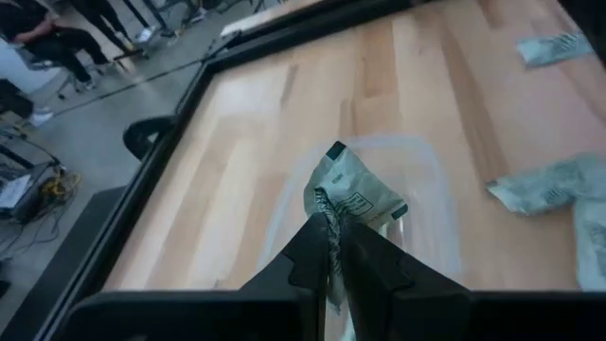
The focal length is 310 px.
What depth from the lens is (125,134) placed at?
388mm

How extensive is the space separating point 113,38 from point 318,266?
4412mm

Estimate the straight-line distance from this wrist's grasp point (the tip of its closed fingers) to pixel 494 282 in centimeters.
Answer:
10.9

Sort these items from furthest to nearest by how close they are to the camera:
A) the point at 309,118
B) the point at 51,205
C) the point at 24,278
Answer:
1. the point at 51,205
2. the point at 24,278
3. the point at 309,118

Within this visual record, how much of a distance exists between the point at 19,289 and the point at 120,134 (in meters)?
1.307

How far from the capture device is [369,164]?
0.243m

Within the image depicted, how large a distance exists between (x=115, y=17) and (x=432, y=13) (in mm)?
4224

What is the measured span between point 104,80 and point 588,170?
4.631 metres

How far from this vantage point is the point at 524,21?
27.2 centimetres

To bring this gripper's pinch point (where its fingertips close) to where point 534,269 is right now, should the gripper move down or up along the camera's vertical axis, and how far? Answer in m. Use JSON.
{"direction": "down", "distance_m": 0.030}

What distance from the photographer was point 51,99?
3918 millimetres

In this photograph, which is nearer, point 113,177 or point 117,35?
point 113,177

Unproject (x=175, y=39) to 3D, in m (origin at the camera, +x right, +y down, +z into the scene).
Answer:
(-1.548, -1.598, 3.627)

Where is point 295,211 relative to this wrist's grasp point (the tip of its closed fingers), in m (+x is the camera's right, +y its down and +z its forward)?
(-0.018, 0.011, 0.133)

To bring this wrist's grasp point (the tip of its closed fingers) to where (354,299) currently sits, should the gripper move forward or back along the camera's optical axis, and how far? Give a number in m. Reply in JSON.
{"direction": "back", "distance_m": 0.028}

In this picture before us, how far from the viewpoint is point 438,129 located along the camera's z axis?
23.6 cm

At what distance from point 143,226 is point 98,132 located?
3.120 m

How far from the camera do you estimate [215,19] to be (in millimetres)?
3481

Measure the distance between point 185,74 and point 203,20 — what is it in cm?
122.1

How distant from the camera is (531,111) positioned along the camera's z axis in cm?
21.3

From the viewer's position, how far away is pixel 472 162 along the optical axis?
0.680 feet

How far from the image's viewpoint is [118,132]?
2.655 metres

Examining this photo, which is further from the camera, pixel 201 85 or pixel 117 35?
pixel 117 35

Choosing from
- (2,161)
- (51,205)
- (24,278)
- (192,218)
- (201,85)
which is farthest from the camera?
(2,161)

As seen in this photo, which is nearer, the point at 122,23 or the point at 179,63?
the point at 179,63

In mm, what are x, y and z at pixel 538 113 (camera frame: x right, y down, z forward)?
(161, -42, 210)

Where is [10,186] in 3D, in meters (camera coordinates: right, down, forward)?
(-2.389, 0.103, 2.462)
